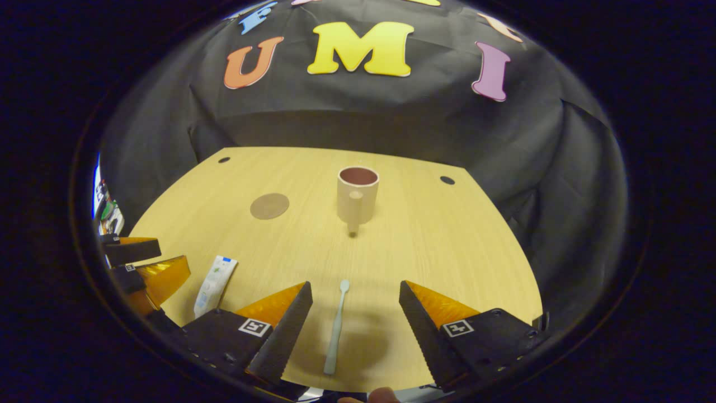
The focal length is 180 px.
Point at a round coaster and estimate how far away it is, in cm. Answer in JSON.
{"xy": [269, 206], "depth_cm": 39.2}
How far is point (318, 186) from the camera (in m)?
0.463
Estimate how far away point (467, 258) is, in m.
0.306
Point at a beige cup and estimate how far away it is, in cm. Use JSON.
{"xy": [359, 179], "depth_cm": 36.2}
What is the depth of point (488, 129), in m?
0.455
